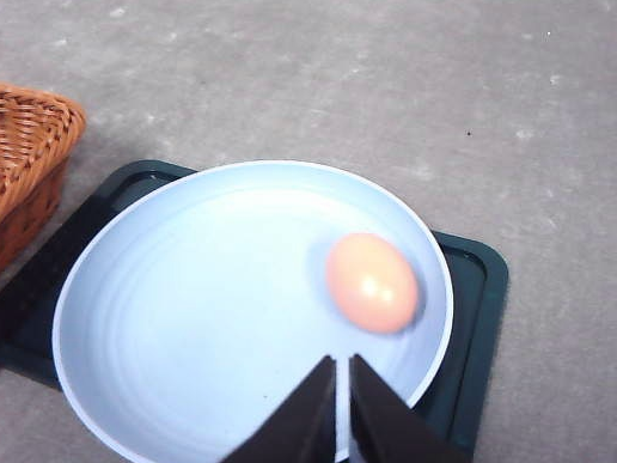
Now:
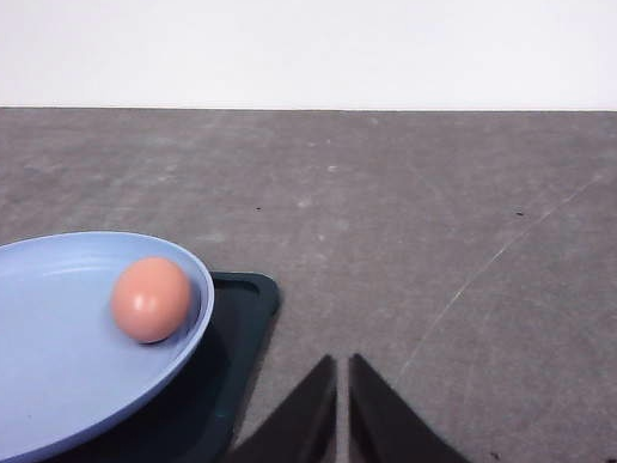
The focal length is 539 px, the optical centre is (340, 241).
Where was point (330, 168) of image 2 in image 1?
[553, 79]
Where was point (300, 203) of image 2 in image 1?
[519, 133]
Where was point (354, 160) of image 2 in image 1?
[584, 71]
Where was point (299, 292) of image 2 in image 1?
[528, 273]
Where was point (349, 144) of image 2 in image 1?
[576, 41]
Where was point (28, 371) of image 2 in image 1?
[254, 332]
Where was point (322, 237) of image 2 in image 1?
[550, 192]
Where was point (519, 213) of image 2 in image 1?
out of view
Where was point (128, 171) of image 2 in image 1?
[316, 54]
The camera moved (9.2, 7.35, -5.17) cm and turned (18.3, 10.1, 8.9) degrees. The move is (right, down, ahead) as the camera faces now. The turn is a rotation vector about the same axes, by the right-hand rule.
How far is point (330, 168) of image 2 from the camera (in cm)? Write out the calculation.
Same point in image 1: (553, 79)
Lens distortion: small
With the camera's turn undone = (553, 79) rotated by (-18.3, -10.1, -8.9) degrees = (430, 238)
Disparity in x = 430 − 330 = 100 px
Pixels from centre = 430 − 340 = 90 px
Depth = (focal length × move right − pixels from centre × move ahead) ÷ disparity = (539 × 9.2 − 90 × (-5.17)) ÷ 100 = (4958.8 − (-465.3)) ÷ 100 = 5424.1 ÷ 100 = 54.2 cm
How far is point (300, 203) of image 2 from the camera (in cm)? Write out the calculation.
Same point in image 1: (519, 133)
Lens distortion: small
With the camera's turn undone = (519, 133) rotated by (-18.3, -10.1, -8.9) degrees = (411, 290)
Disparity in x = 411 − 300 = 111 px
Pixels from centre = 411 − 340 = 71 px
Depth = (focal length × move right − pixels from centre × move ahead) ÷ disparity = (539 × 9.2 − 71 × (-5.17)) ÷ 111 = (4958.8 − (-367.07)) ÷ 111 = 5325.87 ÷ 111 = 48.0 cm
